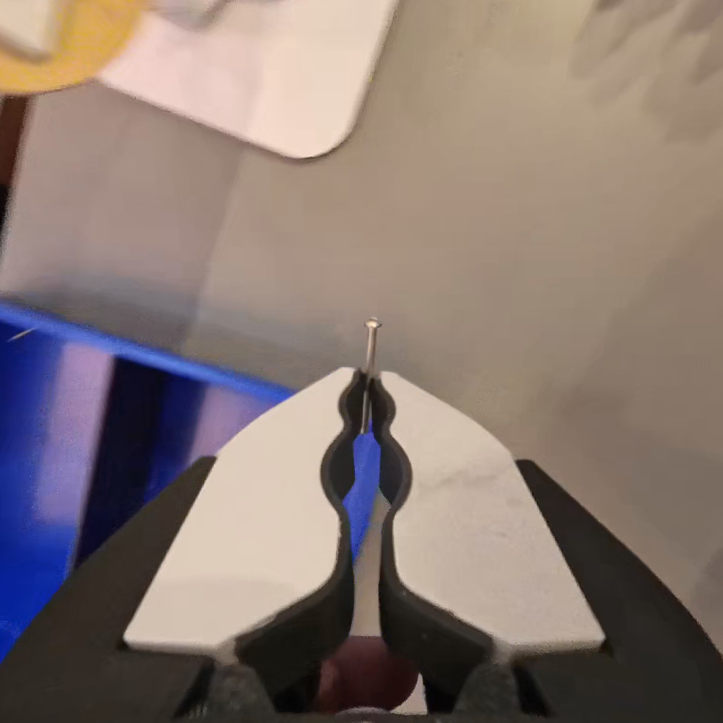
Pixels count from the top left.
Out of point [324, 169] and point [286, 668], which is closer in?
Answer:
point [286, 668]
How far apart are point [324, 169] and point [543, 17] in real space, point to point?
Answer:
14.8 centimetres
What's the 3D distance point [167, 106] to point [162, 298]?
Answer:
11.2 centimetres
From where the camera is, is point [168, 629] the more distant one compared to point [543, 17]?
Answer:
no
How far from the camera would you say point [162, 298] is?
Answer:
32.6 centimetres
